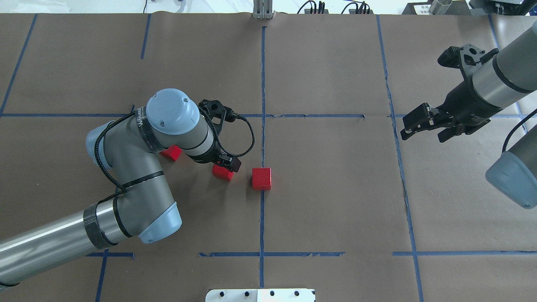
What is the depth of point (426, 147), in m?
0.861
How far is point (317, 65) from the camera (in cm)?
96.9
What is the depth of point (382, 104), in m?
0.913
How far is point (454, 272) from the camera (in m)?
0.745
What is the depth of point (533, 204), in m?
0.402
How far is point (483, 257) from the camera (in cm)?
75.9
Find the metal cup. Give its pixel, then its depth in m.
(437, 7), 1.078 m
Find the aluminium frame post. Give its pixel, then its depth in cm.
(262, 9), 99.0 cm
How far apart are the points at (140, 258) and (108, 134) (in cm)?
40.5
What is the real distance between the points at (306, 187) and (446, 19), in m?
0.799
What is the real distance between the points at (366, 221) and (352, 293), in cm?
18.2
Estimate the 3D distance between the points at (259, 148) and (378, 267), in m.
0.447
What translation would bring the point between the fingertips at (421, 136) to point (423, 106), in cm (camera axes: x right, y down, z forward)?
-4.8, -5.1, -9.7
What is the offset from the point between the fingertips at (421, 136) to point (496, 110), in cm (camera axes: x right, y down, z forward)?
4.1, -3.6, -15.3
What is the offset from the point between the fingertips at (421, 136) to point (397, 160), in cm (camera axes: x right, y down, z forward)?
4.5, 5.6, 22.5
